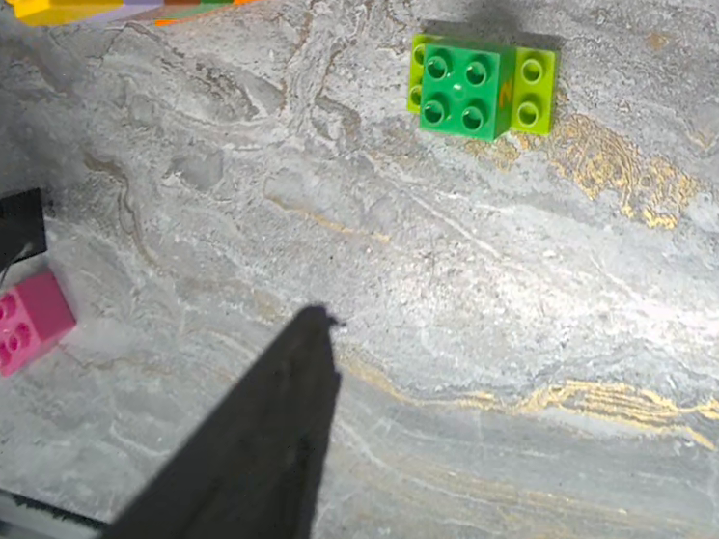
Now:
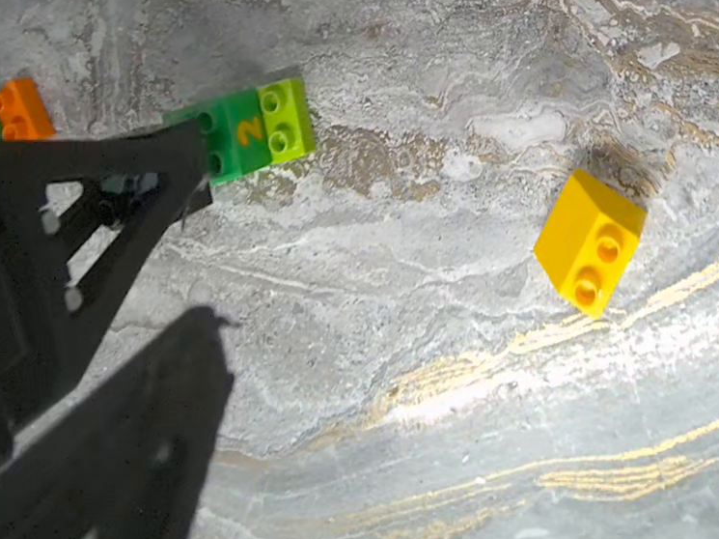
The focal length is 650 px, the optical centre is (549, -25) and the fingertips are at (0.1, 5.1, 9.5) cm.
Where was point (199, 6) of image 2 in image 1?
out of view
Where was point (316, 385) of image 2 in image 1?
[479, 350]
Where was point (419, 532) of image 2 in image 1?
[542, 527]
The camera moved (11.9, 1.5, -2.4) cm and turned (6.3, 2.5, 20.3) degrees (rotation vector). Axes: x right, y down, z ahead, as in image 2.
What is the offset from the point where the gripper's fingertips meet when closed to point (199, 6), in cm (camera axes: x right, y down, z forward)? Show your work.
Match in image 1: out of view, so can't triangulate
Depth by eye ≈ 30.5 cm
Right of the camera = (x − centre x) × depth / focal length = (199 − 549) × 30.5 / 650 = -16.4 cm
Down from the camera = (y − centre y) × depth / focal length = (6 − (-25)) × 30.5 / 650 = 1.5 cm
Offset = (right, down, depth) − fingertips = (-16.4, 1.5, 30.5) − (0.1, 5.1, 9.5) = (-16.5, -3.6, 21.0) cm
Would the fingertips close on that exact spot? no
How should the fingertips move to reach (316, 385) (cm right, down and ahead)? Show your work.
Match in image 1: (479, 350)
Lens distortion: small
With the camera's turn undone = (479, 350) rotated by (-6.3, -2.5, -20.3) degrees = (603, 458)
Shift in x = 603 − 316 = 287 px
Pixels from centre = 603 − 549 = 54 px
Depth = (focal length × move right − pixels from centre × move ahead) / shift = (650 × 11.9 − 54 × (-2.4)) / 287 = (7735 − (-129.6)) / 287 = 7864.6 / 287 = 27.4 cm
Right of the camera ≈ -9.8 cm
Down from the camera ≈ 16.2 cm
Offset = (right, down, depth) − fingertips = (-9.8, 16.2, 27.4) − (0.1, 5.1, 9.5) = (-9.9, 11.1, 17.9) cm
Would the fingertips close on that exact spot? no
